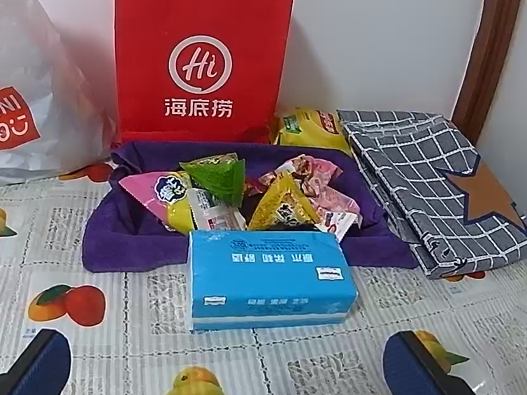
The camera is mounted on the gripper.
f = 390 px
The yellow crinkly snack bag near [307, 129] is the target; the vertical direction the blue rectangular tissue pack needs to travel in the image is up.
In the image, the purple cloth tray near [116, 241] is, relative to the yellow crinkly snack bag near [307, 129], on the left.
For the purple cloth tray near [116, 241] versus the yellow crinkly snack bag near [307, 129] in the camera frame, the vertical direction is down.
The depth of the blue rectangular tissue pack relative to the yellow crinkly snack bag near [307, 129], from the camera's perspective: closer.
